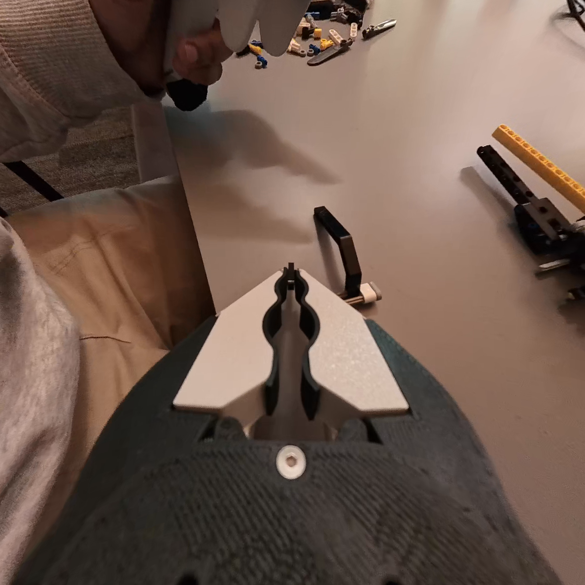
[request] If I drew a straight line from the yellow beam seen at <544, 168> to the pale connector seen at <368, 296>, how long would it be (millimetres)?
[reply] The actual distance between the yellow beam seen at <544, 168> and the pale connector seen at <368, 296> is close to 179 millimetres.
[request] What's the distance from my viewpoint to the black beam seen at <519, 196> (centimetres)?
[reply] In this image, the depth of the black beam seen at <519, 196> is roughly 19.5 centimetres.
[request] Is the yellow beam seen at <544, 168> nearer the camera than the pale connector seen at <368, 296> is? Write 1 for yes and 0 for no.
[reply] 0
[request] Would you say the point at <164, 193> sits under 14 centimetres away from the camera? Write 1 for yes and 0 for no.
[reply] 0
